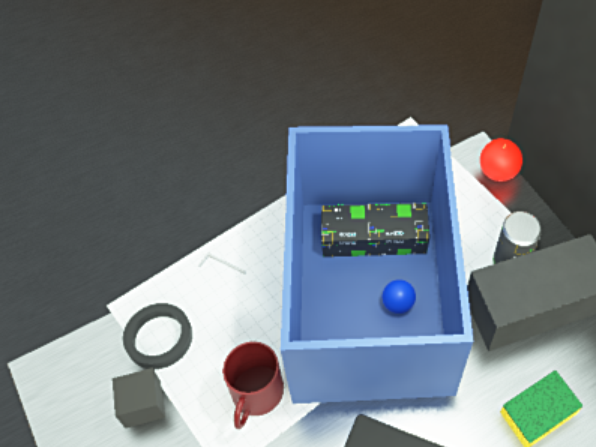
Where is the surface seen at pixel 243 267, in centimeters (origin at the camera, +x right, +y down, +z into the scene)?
(-9.1, 7.6, 134.9)

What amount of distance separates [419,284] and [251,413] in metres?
0.35

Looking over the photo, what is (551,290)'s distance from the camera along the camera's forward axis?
3.859 feet

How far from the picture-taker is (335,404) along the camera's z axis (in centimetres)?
121.2

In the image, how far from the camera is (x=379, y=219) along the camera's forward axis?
129.8cm

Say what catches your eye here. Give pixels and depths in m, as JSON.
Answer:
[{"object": "sponge", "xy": [541, 408], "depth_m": 1.141}, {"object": "box", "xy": [374, 230], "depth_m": 1.289}, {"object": "mug", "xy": [252, 375], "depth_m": 1.241}]

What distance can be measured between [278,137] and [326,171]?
3.384ft

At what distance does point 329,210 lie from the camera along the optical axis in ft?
4.31

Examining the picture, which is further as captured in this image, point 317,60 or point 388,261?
point 317,60

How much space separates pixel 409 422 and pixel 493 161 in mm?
496

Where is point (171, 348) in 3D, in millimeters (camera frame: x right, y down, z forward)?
(-194, 197, 1255)

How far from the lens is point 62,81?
2.49 m

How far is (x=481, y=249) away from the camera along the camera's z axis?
1331 millimetres

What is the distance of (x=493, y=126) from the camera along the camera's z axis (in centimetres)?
229.2

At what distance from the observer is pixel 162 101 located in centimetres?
242.6

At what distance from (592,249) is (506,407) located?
0.984ft
